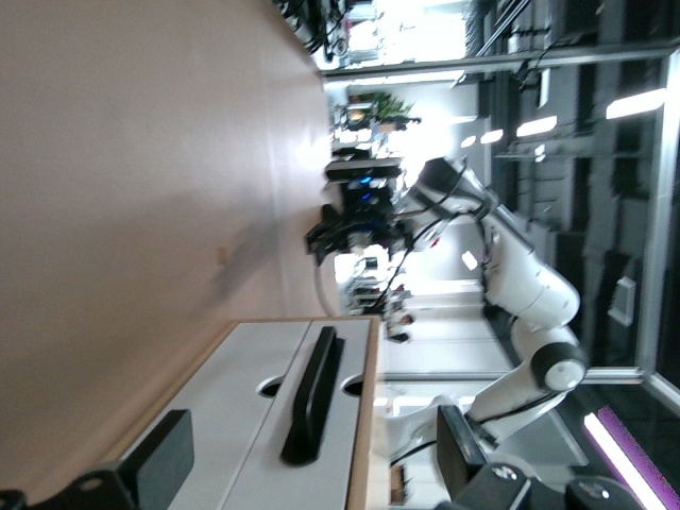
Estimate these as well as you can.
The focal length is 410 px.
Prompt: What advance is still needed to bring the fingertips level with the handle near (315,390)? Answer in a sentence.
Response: The gripper's remaining advance to be level with the handle near (315,390) is 7.0 inches.

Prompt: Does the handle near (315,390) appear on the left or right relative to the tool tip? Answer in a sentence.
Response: Relative to the gripper, the handle near (315,390) is on the left.

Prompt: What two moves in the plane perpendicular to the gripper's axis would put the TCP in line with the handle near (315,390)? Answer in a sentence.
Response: To center the handle near (315,390) on the tool axis, the gripper moves 0.5 inches left and 2.5 inches down.

